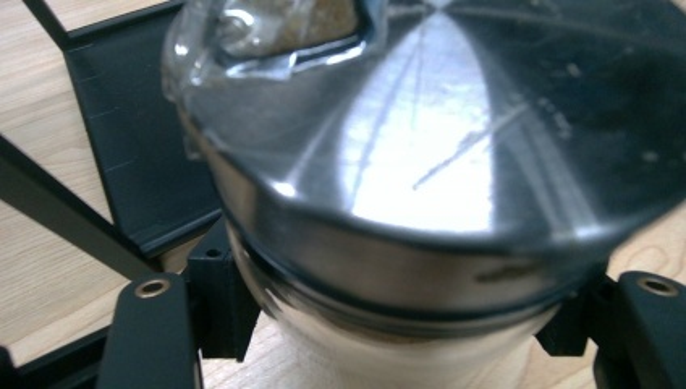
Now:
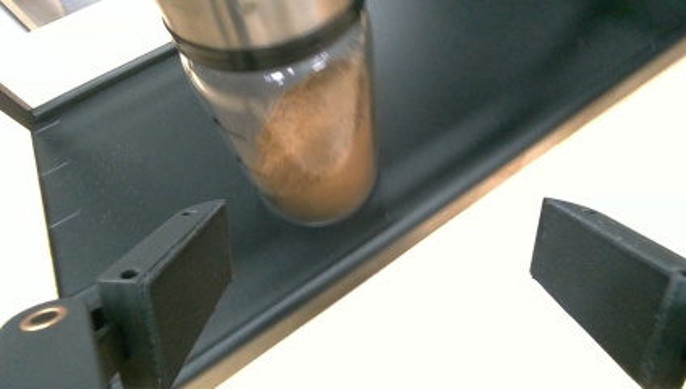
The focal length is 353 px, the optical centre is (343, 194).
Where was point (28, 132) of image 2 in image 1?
[61, 50]
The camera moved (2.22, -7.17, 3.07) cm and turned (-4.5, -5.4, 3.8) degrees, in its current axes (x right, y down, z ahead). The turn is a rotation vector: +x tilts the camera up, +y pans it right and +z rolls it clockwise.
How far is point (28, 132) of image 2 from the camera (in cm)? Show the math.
Same point in image 1: (61, 50)
Lens distortion: small
Without the rotation = (61, 50) rotated by (4.5, 5.4, -3.8) degrees = (95, 45)
Shift in y = 45 − 132 = -87 px
Pixels from centre = 45 − 194 = -149 px
Depth = (focal length × move down − pixels from centre × move ahead) / shift = (353 × (-7.17) − (-149) × 3.07) / (-87) = (-2531.01 − (-457.43)) / (-87) = -2073.58 / (-87) = 23.8 cm
